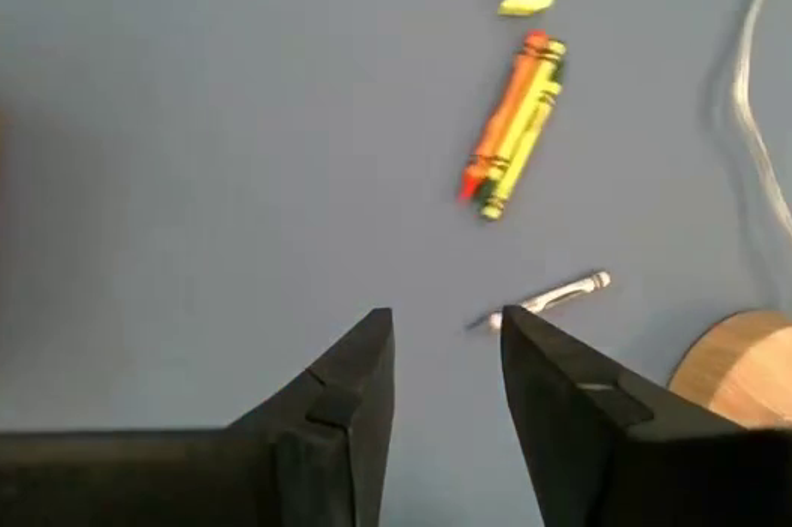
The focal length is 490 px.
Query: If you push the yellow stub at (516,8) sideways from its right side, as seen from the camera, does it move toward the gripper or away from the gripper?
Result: Toward the gripper.
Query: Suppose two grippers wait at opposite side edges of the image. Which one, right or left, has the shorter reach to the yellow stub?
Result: Right.
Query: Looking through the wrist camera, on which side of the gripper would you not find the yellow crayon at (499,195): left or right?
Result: Left.
